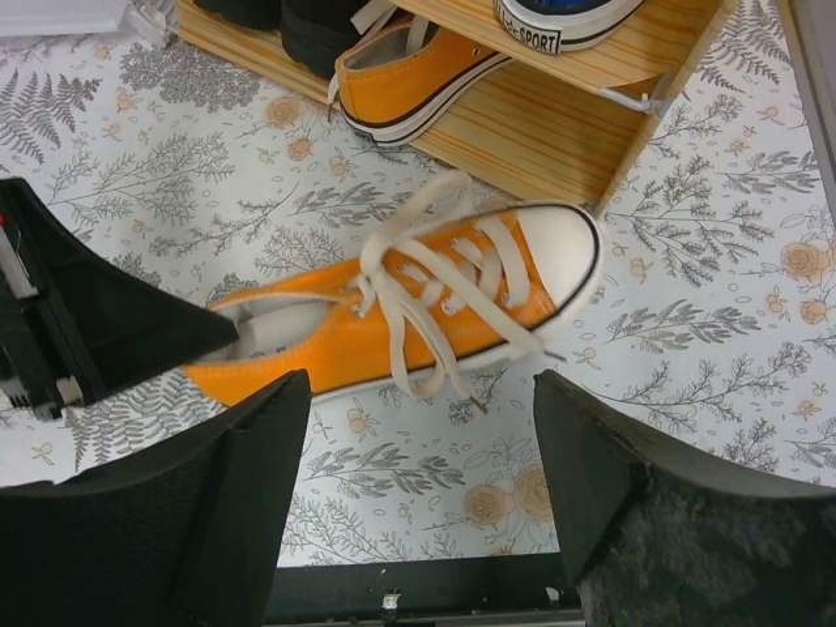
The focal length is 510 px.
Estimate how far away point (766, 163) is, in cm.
39.1
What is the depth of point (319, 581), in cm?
35.4
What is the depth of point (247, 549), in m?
0.098
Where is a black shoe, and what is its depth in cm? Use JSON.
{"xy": [265, 20], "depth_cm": 40.1}
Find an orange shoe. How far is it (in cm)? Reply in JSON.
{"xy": [401, 77], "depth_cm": 34.1}
